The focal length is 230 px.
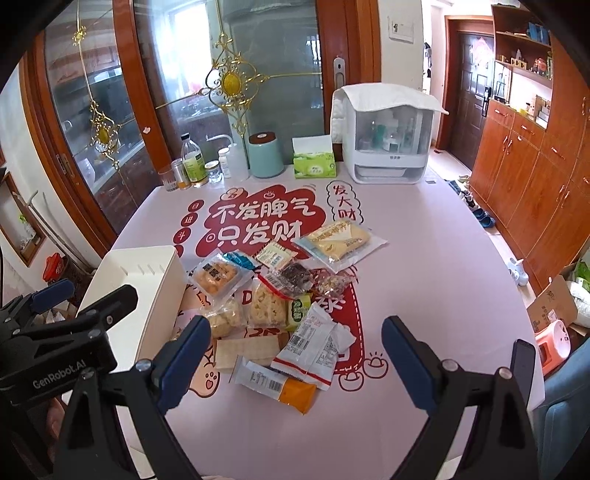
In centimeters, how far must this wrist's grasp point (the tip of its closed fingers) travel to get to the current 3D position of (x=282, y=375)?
21.5

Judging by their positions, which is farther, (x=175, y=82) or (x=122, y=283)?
(x=175, y=82)

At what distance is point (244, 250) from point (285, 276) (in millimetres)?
149

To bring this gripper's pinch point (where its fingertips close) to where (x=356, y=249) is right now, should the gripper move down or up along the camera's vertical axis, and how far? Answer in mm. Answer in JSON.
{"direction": "up", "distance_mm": 46}

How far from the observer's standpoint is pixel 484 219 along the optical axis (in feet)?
4.798

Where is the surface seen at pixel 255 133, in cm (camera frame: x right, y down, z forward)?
(-14.1, -42.4, 70.3)

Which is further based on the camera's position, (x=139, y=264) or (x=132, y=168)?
(x=132, y=168)

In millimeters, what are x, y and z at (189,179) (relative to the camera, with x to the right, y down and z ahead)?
(-384, -269, 717)

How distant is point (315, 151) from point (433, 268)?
48.3cm

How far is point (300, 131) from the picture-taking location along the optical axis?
0.707 m

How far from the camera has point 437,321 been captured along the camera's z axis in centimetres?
33.9

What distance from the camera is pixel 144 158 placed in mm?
740

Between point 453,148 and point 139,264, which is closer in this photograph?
point 139,264

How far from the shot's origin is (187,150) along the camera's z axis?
64.8 cm

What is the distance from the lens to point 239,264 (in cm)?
43.7

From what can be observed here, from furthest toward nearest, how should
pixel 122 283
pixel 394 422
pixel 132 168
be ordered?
pixel 132 168 > pixel 122 283 > pixel 394 422

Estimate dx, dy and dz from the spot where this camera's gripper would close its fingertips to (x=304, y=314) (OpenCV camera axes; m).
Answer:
(0.013, 0.063, 0.237)

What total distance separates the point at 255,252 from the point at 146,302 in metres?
0.281

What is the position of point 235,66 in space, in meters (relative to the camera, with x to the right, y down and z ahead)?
(-0.191, -0.595, 0.512)

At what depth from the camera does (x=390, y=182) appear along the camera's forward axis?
625 millimetres

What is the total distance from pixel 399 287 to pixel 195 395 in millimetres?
415

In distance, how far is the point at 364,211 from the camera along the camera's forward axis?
1.823 feet

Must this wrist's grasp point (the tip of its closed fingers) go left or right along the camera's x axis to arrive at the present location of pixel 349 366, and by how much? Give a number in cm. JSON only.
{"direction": "right", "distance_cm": 8.1}

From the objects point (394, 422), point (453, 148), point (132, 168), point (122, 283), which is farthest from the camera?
point (453, 148)

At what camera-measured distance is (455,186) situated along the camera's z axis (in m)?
1.859

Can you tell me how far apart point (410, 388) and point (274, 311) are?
0.302 m

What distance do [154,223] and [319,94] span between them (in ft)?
2.228
